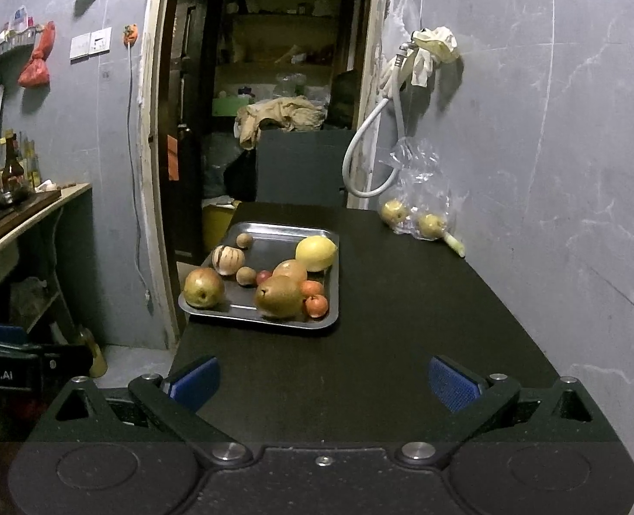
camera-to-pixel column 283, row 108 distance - 159 cm.
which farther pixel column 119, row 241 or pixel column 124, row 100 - Pixel column 119, row 241.
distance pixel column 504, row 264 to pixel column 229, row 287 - 45 cm.
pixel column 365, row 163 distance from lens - 103 cm.
